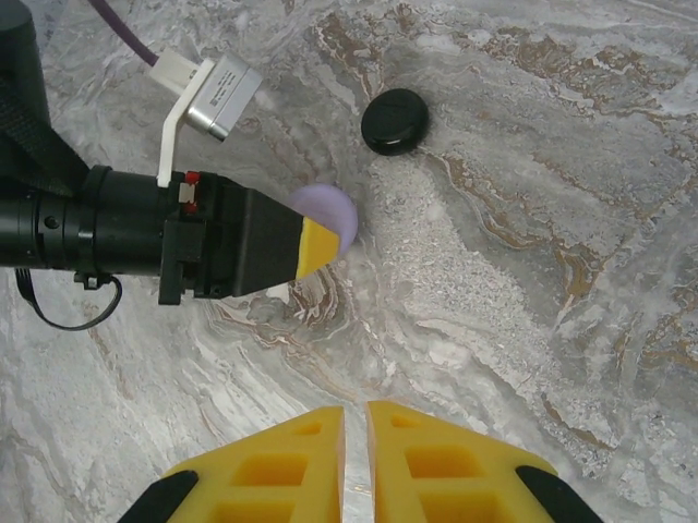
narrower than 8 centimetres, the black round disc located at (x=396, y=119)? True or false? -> true
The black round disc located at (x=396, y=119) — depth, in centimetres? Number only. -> 29.4
